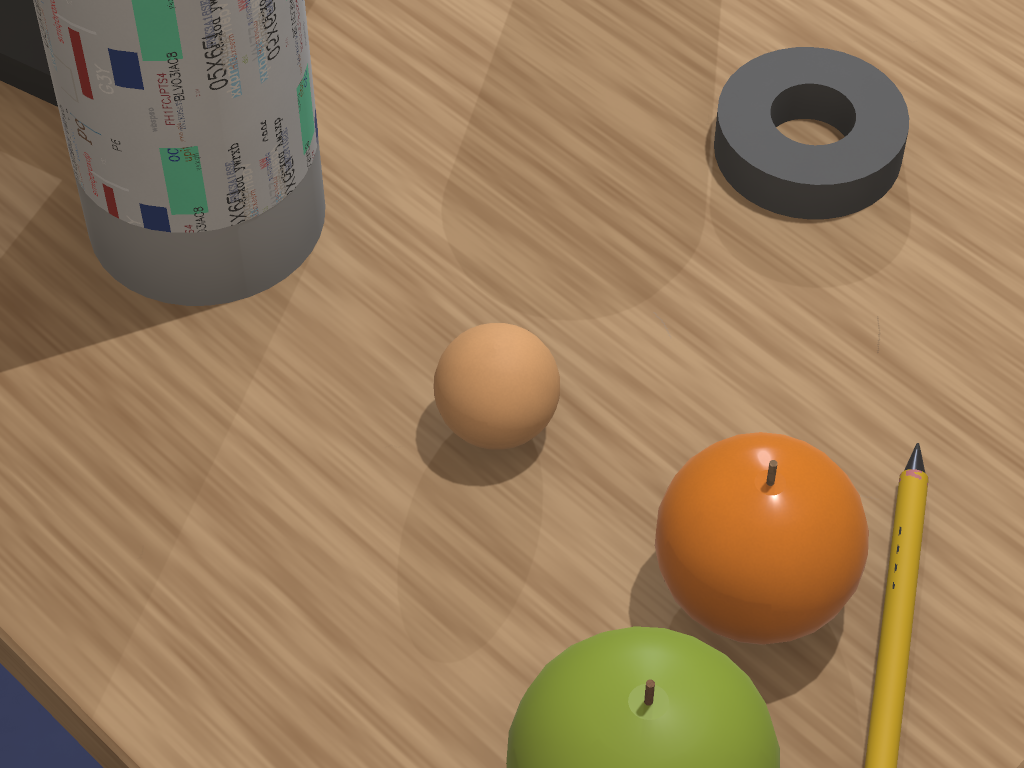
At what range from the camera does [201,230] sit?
2.486ft

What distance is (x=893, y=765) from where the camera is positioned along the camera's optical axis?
67.0 centimetres

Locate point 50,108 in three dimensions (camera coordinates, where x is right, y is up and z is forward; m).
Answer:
(-0.178, 0.107, 0.850)

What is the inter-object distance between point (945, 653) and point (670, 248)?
0.620ft

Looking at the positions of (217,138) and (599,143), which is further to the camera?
(599,143)

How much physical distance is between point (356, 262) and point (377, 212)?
1.00 inches

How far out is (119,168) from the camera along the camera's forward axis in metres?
0.738

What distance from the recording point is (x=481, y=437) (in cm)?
72.9

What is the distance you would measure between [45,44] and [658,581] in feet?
0.877

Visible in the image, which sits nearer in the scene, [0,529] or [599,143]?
[0,529]

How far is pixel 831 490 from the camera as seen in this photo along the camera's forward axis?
67.2 cm

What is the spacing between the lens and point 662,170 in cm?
83.0

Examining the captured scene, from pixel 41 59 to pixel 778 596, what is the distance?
368mm

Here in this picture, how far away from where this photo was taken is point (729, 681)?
622mm

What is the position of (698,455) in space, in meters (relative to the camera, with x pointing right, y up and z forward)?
(0.058, -0.022, 0.688)

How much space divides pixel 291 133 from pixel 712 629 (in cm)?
22.3

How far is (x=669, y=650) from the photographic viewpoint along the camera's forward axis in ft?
2.047

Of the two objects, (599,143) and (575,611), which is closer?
(575,611)

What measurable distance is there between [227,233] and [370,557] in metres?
0.127

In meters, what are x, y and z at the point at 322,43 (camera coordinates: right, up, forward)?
(-0.075, 0.135, 0.871)

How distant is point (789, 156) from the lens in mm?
808
